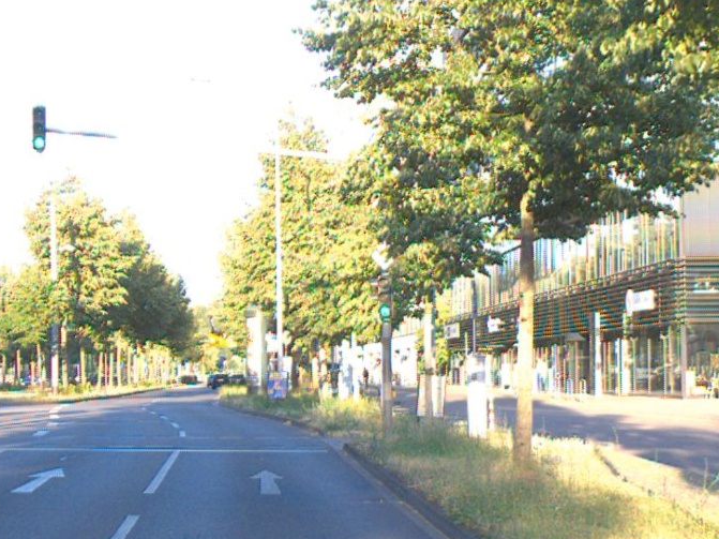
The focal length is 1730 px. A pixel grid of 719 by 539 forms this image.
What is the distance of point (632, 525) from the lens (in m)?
13.7

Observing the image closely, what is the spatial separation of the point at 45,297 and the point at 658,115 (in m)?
58.2

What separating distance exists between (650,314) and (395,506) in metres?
52.8

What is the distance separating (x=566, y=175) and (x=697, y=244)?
152 ft

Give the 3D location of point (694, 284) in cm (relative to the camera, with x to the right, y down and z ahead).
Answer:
(1236, 56, 6464)

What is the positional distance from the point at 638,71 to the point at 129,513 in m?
7.56

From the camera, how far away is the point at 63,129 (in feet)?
113

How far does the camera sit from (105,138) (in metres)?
34.4

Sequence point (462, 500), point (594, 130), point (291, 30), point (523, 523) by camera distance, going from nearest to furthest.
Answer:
point (523, 523)
point (462, 500)
point (594, 130)
point (291, 30)

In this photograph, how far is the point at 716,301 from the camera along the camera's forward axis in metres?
64.9

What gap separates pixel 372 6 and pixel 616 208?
4606 mm

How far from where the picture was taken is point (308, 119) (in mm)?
66547

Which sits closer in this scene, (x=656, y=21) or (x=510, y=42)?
(x=656, y=21)

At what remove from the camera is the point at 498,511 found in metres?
14.9

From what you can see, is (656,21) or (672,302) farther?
(672,302)

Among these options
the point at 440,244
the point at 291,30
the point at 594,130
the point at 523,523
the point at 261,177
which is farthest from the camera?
the point at 261,177

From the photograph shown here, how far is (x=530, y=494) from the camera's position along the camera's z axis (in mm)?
17074

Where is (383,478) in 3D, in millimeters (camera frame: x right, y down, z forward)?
(320, 2655, 22947)

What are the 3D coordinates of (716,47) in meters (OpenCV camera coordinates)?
(2.44, -1.45, 12.08)

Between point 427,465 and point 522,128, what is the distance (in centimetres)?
409

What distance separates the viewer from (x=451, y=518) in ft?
52.7

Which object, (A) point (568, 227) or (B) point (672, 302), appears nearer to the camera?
(A) point (568, 227)

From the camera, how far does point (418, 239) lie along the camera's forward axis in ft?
98.0
